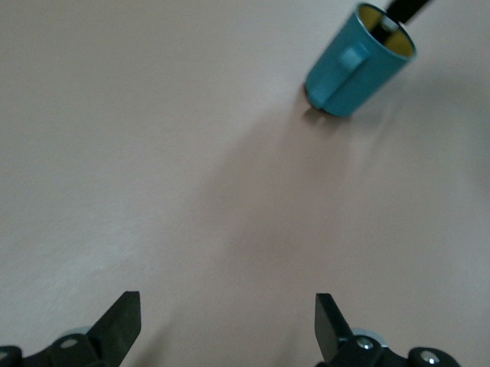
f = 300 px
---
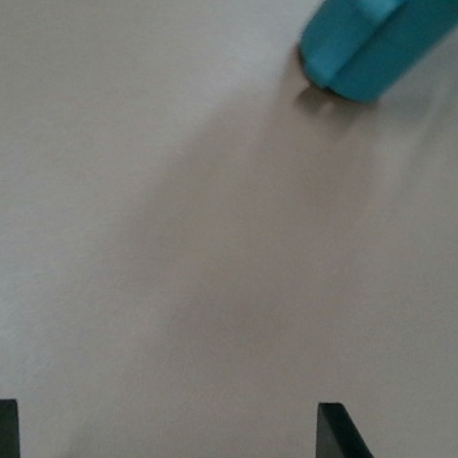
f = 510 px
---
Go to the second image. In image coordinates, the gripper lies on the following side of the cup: left.
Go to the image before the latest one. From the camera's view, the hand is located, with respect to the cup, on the left.
